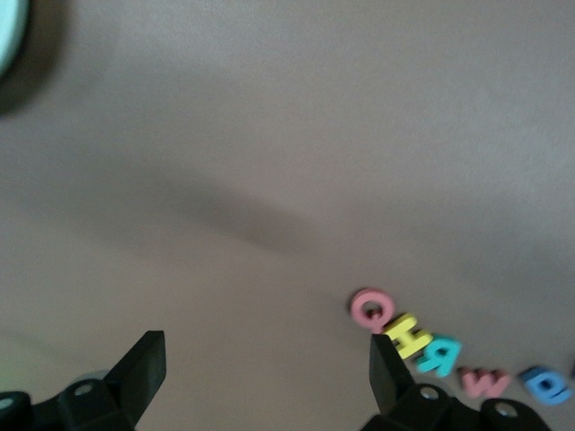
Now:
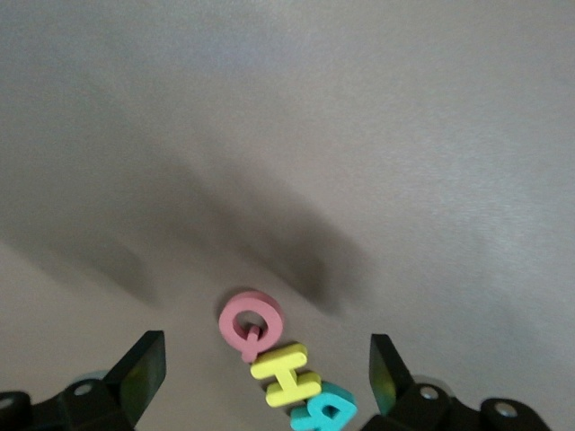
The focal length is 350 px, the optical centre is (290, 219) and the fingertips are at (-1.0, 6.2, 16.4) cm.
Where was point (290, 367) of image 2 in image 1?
[406, 330]
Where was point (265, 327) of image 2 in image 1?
[382, 309]
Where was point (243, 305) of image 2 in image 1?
[365, 298]
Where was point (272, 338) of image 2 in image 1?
[389, 314]
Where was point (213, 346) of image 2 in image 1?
[348, 329]
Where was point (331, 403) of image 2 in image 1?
[440, 347]
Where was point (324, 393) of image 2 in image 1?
[434, 341]
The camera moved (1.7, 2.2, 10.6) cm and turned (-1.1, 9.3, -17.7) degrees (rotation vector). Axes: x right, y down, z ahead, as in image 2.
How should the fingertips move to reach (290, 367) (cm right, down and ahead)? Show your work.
Same point in image 1: (406, 330)
Lens distortion: small
Corrected for the turn = (406, 330) rotated by (1.1, -9.3, 17.7) degrees = (310, 340)
Parallax in y = 340 - 367 = -27 px
Pixels from centre = 340 - 219 = 121 px
Depth = (focal length * move down - pixels from centre * move ahead) / parallax = (350 * 2.2 - 121 * 10.6) / (-27) = (770 - 1282.6) / (-27) = -512.6 / (-27) = 19.0 cm
Right of the camera = (x - centre x) * depth / focal length = (290 - 290) * 19.0 / 350 = 0.0 cm
Down from the camera = (y - centre y) * depth / focal length = (367 - 219) * 19.0 / 350 = 8.0 cm
From the fingertips = (right, down, depth) - fingertips = (0.0, 8.0, 19.0) - (-1.0, 6.2, 16.4) = (1.0, 1.8, 2.6) cm
Is that point where the fingertips would close? no
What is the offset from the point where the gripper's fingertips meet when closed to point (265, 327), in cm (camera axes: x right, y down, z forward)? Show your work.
Same point in image 1: (382, 309)
Lens distortion: small
Corrected for the turn = (382, 309) rotated by (1.1, -9.3, 17.7) degrees = (294, 315)
Parallax in x = 294 - 265 = 29 px
Pixels from centre = 294 - 290 = 4 px
Depth = (focal length * move right - pixels from centre * move ahead) / parallax = (350 * 1.7 - 4 * 10.6) / 29 = (595 - 42.4) / 29 = 552.6 / 29 = 19.1 cm
Right of the camera = (x - centre x) * depth / focal length = (265 - 290) * 19.1 / 350 = -1.4 cm
Down from the camera = (y - centre y) * depth / focal length = (327 - 219) * 19.1 / 350 = 5.9 cm
From the fingertips = (right, down, depth) - fingertips = (-1.4, 5.9, 19.1) - (-1.0, 6.2, 16.4) = (-0.4, -0.3, 2.7) cm
Is that point where the fingertips would close? no
